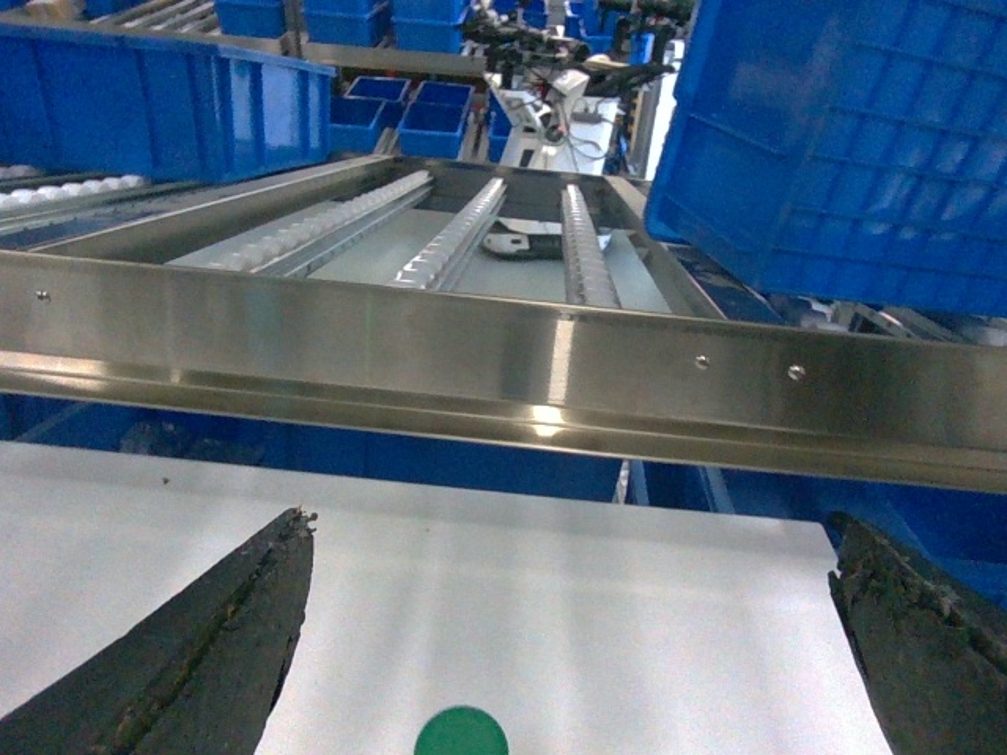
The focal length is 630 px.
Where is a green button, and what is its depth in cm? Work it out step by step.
Position in the image: (463, 730)
Edge pixels: (422, 730), (502, 730)
Size in the image = 502 - 422 = 80 px
Physical size ≈ 3.3 cm
Depth = focal length × physical size / size in the image = 630 × 3.3 / 80 = 26.0 cm
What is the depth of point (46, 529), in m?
0.42
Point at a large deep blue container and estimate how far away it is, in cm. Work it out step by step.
Position in the image: (173, 95)
Edge pixels: (156, 178), (168, 40)
Size in the image = √((168 - 156)² + (178 - 40)²) = 139 px
Physical size ≈ 17.6 cm
Depth = focal length × physical size / size in the image = 630 × 17.6 / 139 = 79.8 cm
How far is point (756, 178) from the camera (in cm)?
43.8
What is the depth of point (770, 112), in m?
0.42
